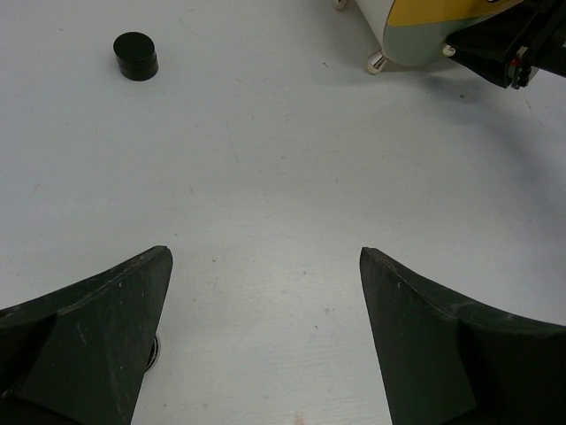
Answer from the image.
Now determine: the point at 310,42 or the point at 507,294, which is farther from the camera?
point at 310,42
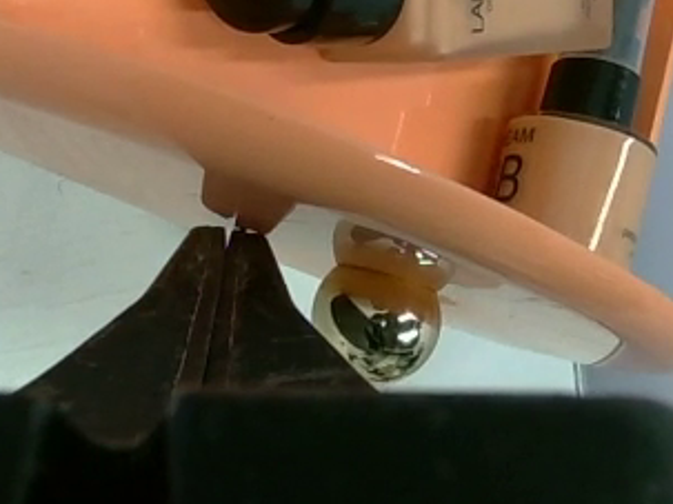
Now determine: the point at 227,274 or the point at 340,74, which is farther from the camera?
point at 340,74
